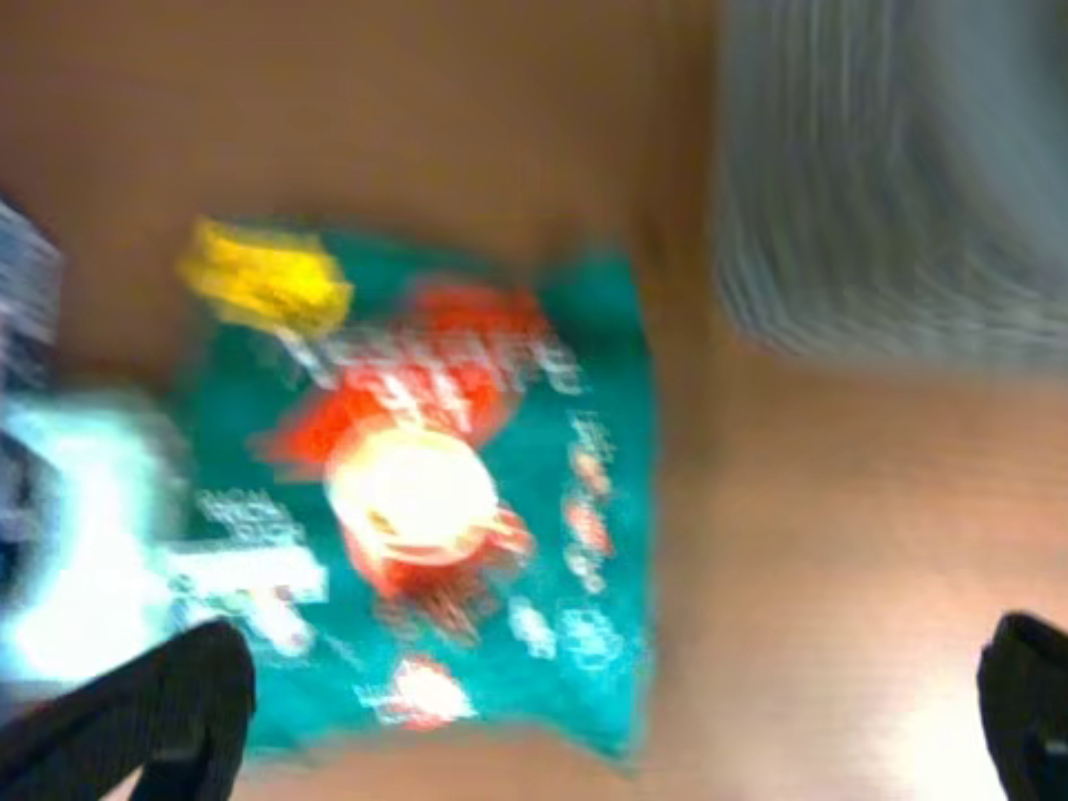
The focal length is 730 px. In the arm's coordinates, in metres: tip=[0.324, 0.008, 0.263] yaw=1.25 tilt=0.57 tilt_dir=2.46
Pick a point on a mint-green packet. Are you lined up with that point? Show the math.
Mint-green packet: at (503, 644)
Where the gripper would land: (515, 516)
Error right in the image ≈ -0.004 m
Error up in the image ≈ -0.053 m
Image right, in the arm's axes = (cos(yaw), sin(yaw)) = (cos(1.25), sin(1.25)) = (0.315, 0.949)
Image up, in the arm's axes = (-sin(yaw), cos(yaw)) = (-0.949, 0.315)
Move = error right · image right + error up · image up = -0.004 · (0.315, 0.949) + (-0.053) · (-0.949, 0.315) = (0.049, -0.020) m
Target = tip + move = (0.324, 0.008) + (0.049, -0.020) = (0.373, -0.012) m
Distance to move = √(0.049² + (-0.020)²) = 0.053 m
Lined up (within 0.02 m)? 0.053 ≥ 0.02, so no
